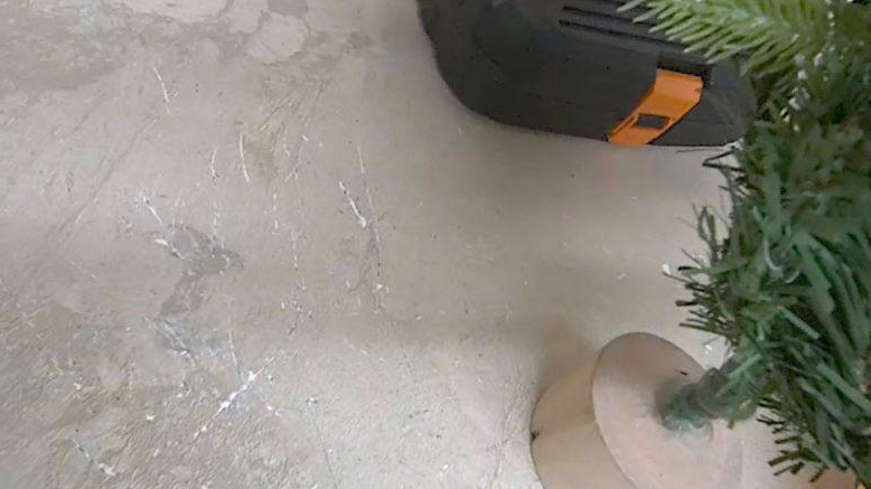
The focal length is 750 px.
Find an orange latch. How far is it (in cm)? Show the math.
Position in the image: (659, 110)
Edges: (633, 144), (687, 74)
Span in pixels = √((687 - 633)² + (144 - 74)²) = 88 px
Actual span ≈ 5.0 cm
Distance from the camera = focal length × actual span / span in pixels = 750 × 5.0 / 88 = 42.6 cm
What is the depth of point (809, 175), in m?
0.147
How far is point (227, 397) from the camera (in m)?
0.297
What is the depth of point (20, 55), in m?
0.336
